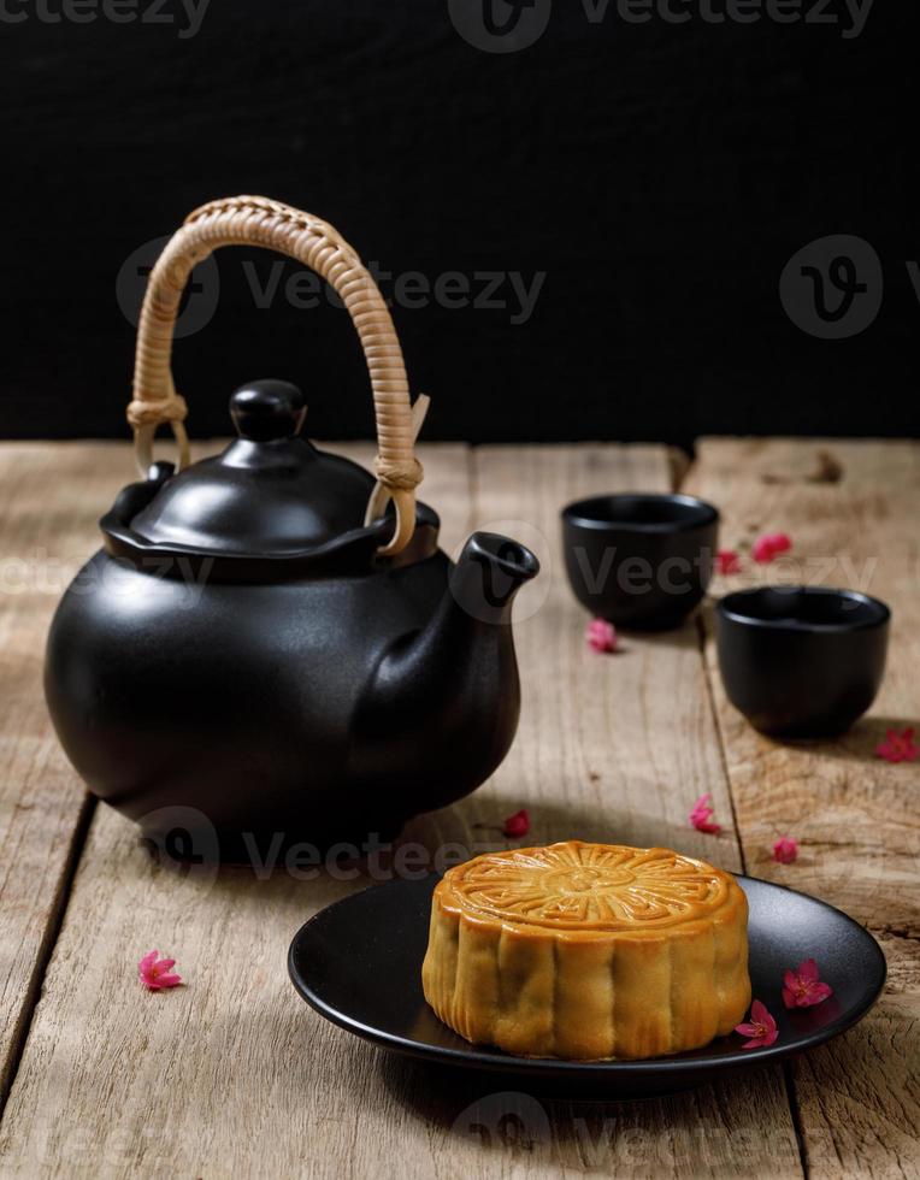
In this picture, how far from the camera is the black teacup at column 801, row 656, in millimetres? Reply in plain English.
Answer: It's about 841 mm away.
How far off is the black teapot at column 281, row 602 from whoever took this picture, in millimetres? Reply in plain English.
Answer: Estimated at 723 mm.
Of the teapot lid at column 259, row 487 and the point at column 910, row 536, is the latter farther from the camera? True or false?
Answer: true
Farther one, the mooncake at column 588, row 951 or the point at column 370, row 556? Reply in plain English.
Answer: The point at column 370, row 556.
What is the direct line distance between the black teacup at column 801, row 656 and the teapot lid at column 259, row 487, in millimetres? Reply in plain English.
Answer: Around 214 mm.
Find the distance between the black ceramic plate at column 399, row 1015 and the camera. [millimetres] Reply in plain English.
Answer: I'd say 639 mm.
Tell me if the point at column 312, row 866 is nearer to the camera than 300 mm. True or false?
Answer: false
